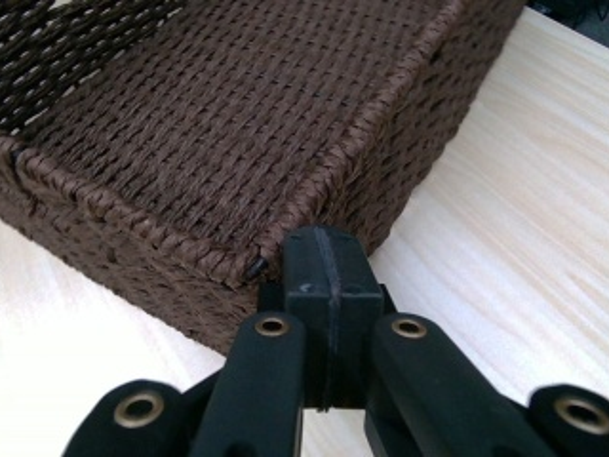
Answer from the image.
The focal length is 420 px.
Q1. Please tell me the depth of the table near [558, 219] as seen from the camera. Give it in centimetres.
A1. 24.7 centimetres

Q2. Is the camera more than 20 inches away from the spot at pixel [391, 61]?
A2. no

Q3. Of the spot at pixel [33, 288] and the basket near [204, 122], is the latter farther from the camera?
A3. yes

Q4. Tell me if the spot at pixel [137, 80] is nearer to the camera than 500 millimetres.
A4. yes

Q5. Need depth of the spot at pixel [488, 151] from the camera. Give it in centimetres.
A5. 27.7 centimetres

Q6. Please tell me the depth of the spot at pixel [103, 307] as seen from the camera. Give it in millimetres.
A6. 220 millimetres

